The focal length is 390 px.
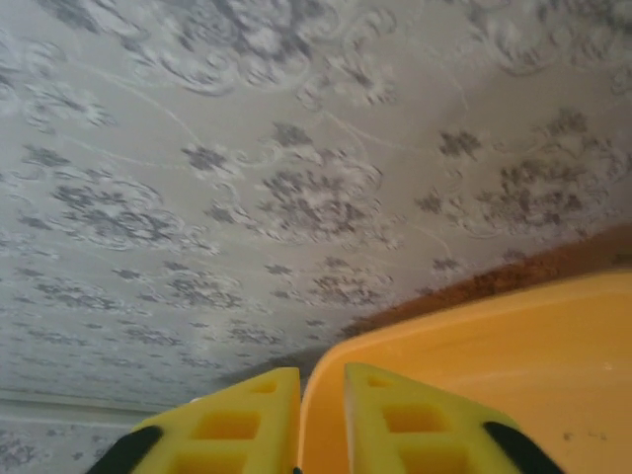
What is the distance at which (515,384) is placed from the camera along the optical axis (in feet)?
0.705

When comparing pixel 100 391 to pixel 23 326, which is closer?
pixel 23 326

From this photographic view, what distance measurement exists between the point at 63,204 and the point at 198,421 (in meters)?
0.135

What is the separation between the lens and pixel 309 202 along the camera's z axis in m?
0.155

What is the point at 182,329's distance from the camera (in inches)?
11.73

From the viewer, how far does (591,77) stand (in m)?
0.104

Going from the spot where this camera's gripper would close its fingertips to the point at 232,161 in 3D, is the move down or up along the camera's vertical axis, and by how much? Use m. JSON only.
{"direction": "up", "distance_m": 0.062}

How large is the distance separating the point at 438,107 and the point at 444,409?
8.4cm

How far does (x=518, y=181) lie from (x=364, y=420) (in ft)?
0.371

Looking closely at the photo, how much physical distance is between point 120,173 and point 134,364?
0.331 m

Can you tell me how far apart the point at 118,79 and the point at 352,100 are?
0.218ft

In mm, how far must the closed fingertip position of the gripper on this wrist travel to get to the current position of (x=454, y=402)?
34

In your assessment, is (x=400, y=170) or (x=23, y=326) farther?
(x=23, y=326)

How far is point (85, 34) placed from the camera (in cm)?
9.7

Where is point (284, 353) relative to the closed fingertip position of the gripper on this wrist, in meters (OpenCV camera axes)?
(-0.031, 0.069, 0.256)

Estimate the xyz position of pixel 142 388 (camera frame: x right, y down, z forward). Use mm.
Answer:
(-241, 209, 529)

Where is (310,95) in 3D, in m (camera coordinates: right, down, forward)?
(-0.002, -0.041, 0.111)

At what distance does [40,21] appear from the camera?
9.4 centimetres

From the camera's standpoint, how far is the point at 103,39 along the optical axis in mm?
98

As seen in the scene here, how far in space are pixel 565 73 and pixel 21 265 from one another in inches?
10.24

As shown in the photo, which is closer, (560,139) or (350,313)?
(560,139)

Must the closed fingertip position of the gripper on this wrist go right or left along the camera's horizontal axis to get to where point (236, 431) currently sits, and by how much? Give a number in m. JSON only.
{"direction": "left", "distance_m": 0.016}

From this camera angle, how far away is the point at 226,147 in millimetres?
130

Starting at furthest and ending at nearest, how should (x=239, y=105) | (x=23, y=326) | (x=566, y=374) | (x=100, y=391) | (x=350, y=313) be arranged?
(x=100, y=391), (x=23, y=326), (x=350, y=313), (x=566, y=374), (x=239, y=105)

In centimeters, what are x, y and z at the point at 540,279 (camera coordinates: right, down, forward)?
(12.2, 2.3, 20.9)

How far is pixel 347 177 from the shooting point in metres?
0.142

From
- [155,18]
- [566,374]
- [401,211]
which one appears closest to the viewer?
[155,18]
